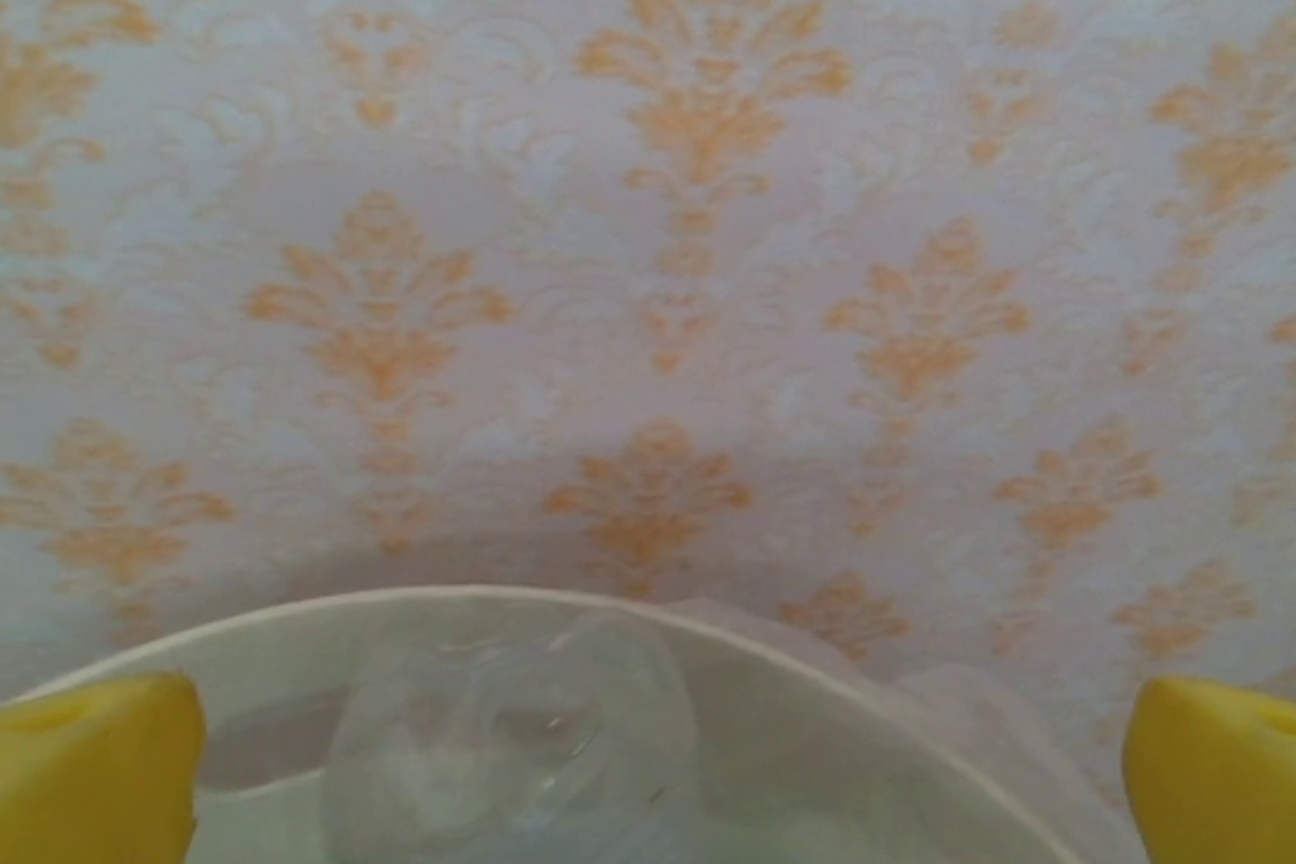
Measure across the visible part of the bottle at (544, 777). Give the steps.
Actual size ≈ 9.1 cm
Endpoints: (325, 777), (696, 777)
Apparent size = 696 - 325 = 371 px
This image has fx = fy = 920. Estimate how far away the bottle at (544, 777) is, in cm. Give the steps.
Depth = focal length * actual size / apparent size = 920 * 9.1 / 371 = 22.6 cm
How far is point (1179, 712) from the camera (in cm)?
8.5
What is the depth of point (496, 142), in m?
0.20
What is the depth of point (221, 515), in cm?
24.2
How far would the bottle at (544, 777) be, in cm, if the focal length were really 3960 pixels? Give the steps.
Depth = focal length * actual size / apparent size = 3960 * 9.1 / 371 = 97.1 cm
